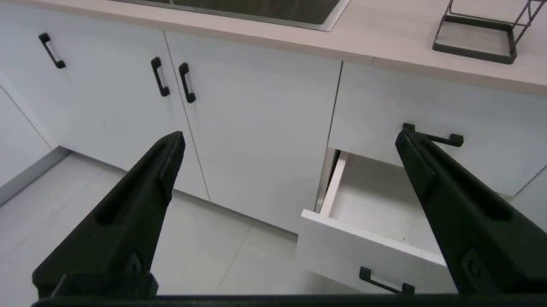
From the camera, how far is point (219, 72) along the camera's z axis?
61.2 centimetres

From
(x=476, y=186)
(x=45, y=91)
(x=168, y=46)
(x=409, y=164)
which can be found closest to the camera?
(x=476, y=186)

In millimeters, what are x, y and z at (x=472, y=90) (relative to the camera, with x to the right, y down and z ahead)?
(320, -113, 437)

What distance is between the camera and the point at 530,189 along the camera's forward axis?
1.681 ft

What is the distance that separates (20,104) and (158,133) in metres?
0.679

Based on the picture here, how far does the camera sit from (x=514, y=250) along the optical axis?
0.227 feet

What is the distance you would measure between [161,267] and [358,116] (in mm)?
841

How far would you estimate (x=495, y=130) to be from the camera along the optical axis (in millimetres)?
465

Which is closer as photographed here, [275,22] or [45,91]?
[275,22]

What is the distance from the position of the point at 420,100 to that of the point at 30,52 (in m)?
1.089

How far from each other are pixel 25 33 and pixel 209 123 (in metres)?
0.609

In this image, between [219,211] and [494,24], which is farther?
[219,211]

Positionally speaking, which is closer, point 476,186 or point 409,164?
point 476,186

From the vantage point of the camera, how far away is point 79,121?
3.314 feet

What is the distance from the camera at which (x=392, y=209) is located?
2.364ft

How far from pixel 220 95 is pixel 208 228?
1.947 ft

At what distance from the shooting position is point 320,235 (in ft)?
1.689

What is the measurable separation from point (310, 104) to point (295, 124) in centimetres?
7.0

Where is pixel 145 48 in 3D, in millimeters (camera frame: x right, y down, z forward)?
(-297, -265, 645)

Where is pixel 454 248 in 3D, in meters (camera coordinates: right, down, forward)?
(0.060, 0.029, 0.091)

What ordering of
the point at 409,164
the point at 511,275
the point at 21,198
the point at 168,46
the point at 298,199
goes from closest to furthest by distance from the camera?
the point at 511,275 → the point at 409,164 → the point at 168,46 → the point at 298,199 → the point at 21,198

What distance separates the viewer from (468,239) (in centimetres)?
8.3

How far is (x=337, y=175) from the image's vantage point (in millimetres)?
633
